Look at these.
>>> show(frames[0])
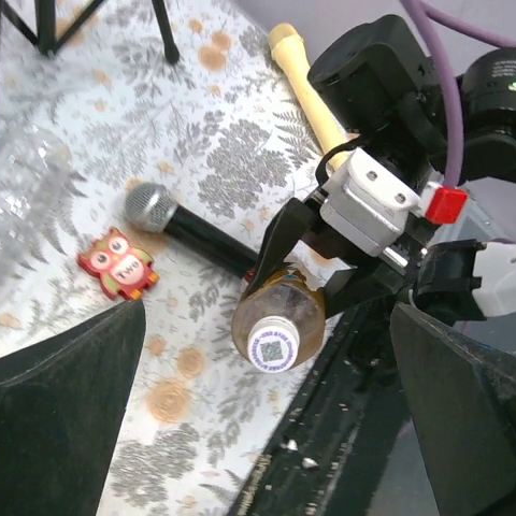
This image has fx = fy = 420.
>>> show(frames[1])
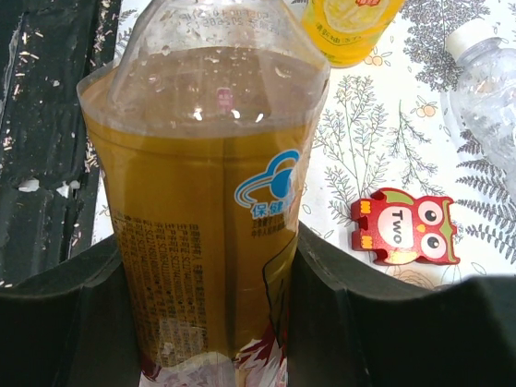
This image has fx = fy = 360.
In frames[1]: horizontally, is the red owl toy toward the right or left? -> right
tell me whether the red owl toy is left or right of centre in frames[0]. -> left
